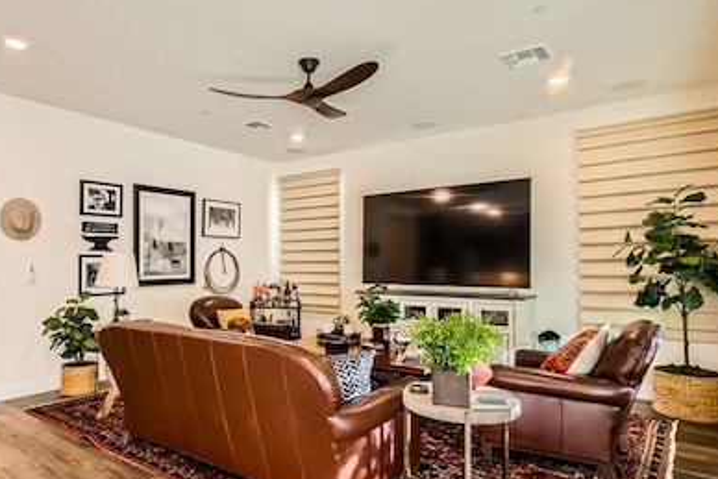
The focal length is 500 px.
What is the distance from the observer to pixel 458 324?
2.21 meters

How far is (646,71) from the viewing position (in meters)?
4.16

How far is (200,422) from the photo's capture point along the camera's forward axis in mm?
2605

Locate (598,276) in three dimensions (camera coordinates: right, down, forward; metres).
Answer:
(2.16, 0.36, 4.87)

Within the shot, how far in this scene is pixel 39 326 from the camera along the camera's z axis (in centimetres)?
438

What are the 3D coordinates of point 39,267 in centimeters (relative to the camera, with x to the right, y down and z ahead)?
(-304, 26, 441)

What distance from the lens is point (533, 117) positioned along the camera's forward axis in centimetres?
529

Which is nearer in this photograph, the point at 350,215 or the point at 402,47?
the point at 402,47

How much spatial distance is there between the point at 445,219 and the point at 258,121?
2.22 m

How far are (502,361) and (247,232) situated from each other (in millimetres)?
3718

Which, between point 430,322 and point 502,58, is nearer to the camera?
point 430,322

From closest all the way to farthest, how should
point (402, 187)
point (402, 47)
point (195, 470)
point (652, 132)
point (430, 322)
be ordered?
1. point (430, 322)
2. point (195, 470)
3. point (402, 47)
4. point (652, 132)
5. point (402, 187)

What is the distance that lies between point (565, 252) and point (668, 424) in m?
1.70

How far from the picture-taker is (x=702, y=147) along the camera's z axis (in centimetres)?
455

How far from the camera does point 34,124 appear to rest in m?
4.43

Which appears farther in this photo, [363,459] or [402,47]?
[402,47]

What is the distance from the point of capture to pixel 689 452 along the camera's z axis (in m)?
3.45

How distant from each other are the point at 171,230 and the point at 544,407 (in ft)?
14.3

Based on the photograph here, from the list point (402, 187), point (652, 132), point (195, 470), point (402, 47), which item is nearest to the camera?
point (195, 470)

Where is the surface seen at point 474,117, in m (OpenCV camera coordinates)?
(1.12, -1.21, 5.27)

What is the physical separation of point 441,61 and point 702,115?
7.69ft

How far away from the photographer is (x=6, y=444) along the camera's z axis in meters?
3.02

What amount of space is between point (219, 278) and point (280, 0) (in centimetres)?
414
